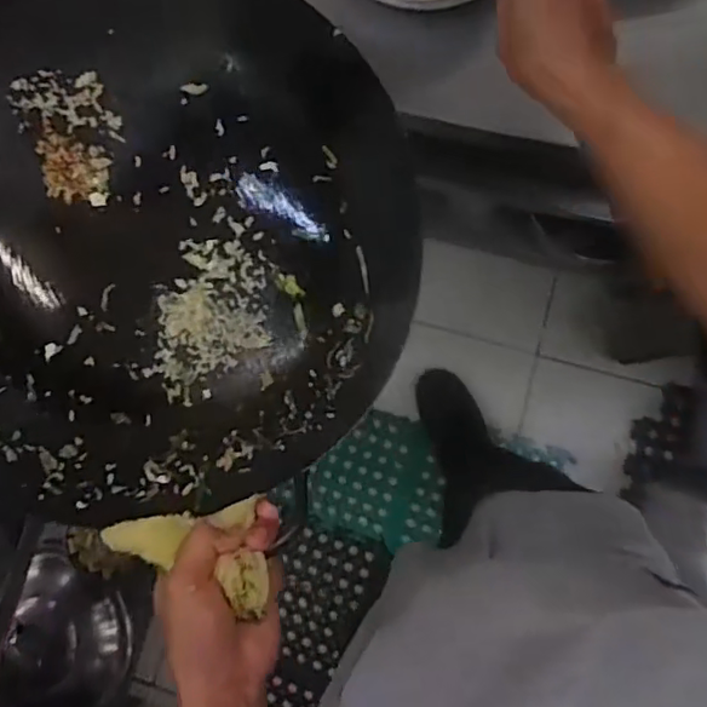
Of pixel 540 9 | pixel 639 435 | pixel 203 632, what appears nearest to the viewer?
pixel 203 632

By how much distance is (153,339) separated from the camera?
59.6 centimetres

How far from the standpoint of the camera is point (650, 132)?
17.32 inches

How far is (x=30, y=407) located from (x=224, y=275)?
0.640 feet

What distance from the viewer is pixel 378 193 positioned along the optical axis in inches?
22.13

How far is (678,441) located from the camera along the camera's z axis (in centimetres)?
142.5

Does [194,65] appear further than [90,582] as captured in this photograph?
No

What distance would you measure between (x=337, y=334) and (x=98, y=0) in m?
0.34

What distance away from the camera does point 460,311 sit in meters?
1.50

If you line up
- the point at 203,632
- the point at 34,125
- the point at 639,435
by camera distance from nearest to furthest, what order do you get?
the point at 203,632 → the point at 34,125 → the point at 639,435

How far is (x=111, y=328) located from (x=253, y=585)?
10.41 inches

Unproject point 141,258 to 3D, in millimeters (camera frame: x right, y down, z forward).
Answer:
(-194, -87, 603)

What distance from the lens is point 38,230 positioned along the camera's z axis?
571 mm

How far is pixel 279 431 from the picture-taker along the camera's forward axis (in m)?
0.55

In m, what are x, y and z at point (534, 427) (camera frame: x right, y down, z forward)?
(0.370, 0.149, 1.481)

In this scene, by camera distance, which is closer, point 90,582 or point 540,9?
point 540,9

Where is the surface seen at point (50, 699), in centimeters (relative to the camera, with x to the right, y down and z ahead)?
(-59.0, 66.3, 135.2)

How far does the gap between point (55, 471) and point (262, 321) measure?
0.677 feet

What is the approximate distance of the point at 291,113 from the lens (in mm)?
578

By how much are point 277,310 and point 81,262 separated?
0.18 meters

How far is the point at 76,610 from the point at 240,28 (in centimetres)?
127.3

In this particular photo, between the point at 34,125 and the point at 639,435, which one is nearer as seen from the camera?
the point at 34,125

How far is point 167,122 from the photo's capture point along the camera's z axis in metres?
0.59
